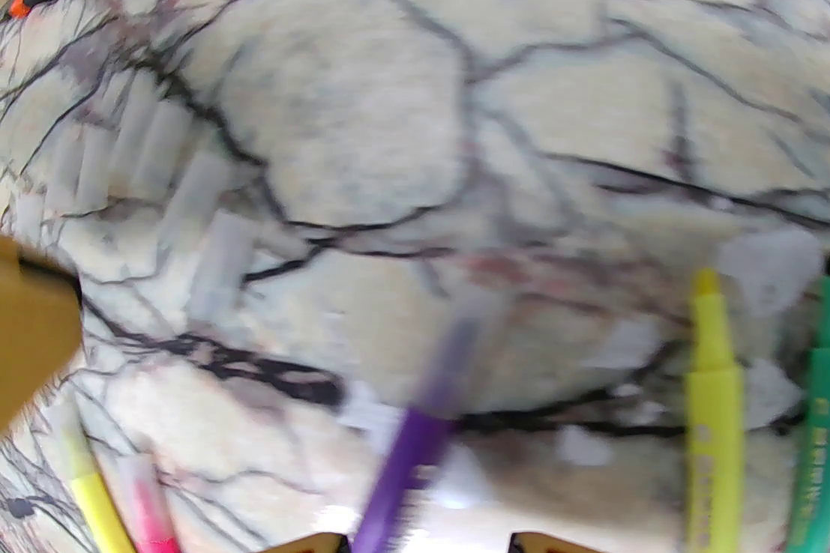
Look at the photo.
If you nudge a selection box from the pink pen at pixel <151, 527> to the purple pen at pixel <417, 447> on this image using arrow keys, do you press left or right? Right
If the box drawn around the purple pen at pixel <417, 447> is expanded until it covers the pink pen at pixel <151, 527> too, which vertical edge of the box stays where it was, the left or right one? Right
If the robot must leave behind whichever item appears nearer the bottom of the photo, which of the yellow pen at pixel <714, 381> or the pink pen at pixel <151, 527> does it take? The yellow pen
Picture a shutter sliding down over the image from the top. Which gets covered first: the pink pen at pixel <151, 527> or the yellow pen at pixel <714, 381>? The yellow pen
